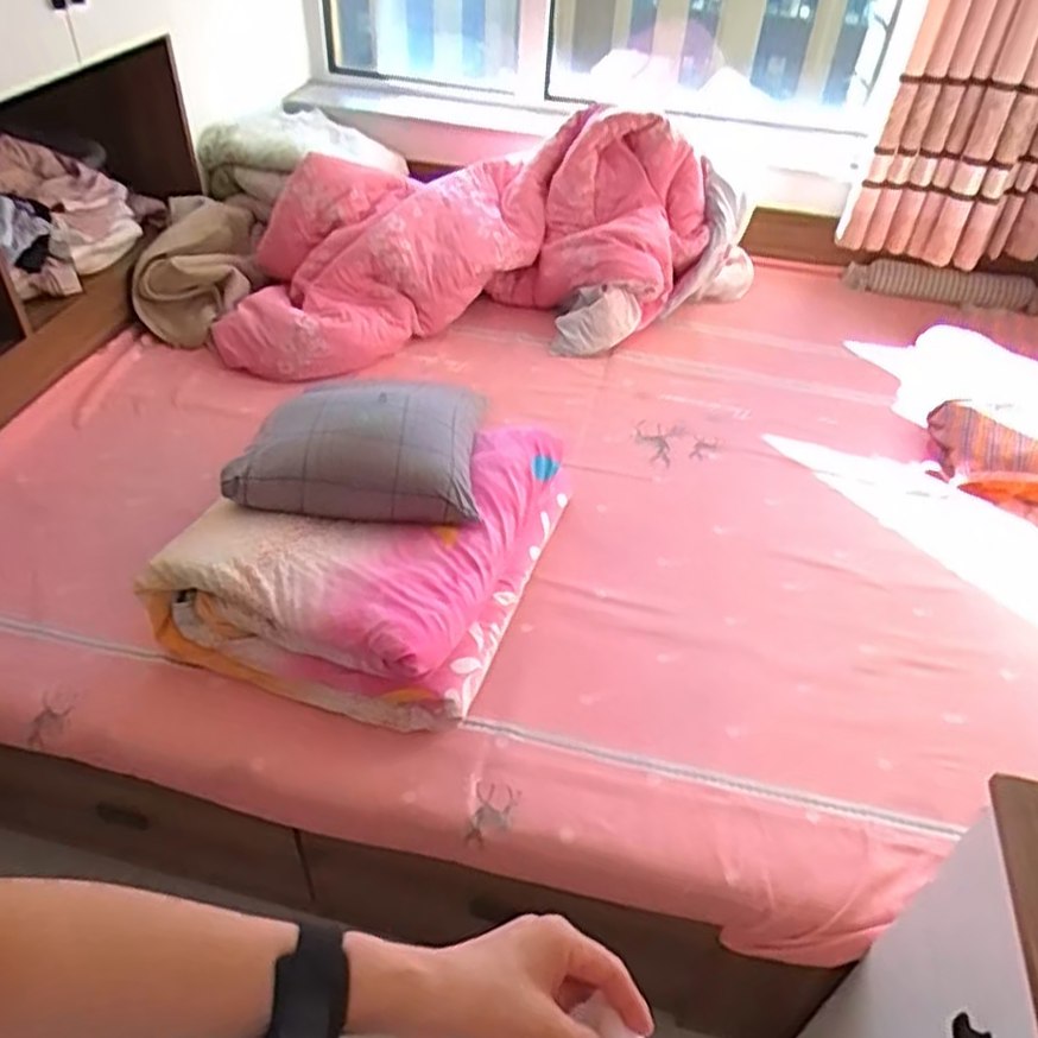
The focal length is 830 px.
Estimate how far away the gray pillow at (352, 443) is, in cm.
128.0
